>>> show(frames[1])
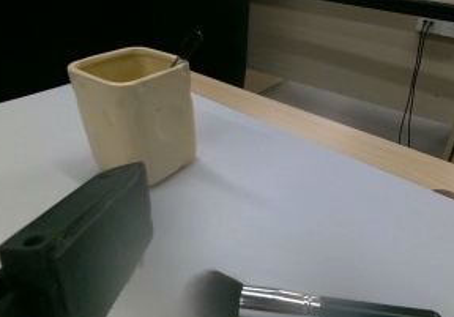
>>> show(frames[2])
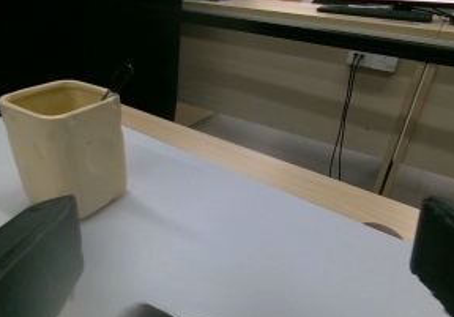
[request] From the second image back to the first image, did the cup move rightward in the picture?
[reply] yes
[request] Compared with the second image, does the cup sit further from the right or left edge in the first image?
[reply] left
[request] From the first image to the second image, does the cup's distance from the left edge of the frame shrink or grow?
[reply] shrink
